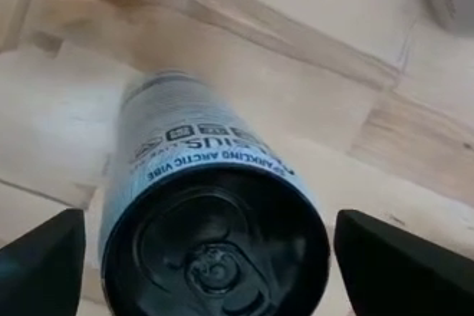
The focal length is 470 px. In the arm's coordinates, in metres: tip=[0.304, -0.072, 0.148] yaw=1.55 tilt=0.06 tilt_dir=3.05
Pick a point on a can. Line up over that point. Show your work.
Can: at (214, 252)
Spot straight below the gripper: (223, 233)
Offset right in the image: about -0.002 m
Offset up in the image: about -0.005 m
Image right, in the arm's axes = (cos(yaw), sin(yaw)) = (cos(1.55), sin(1.55)) = (0.021, 1.000)
Image up, in the arm's axes = (-sin(yaw), cos(yaw)) = (-1.000, 0.021)
Move = offset right * image right + offset up * image up = -0.002 * (0.021, 1.000) + (-0.005) * (-1.000, 0.021) = (0.005, -0.002) m
Goal = tip + move = (0.304, -0.072) + (0.005, -0.002) = (0.309, -0.074) m
Length of the move = sqrt(0.005^2 + (-0.002)^2) = 0.005 m
Lined up already (within 0.02 m)? 0.005 < 0.02, so yes
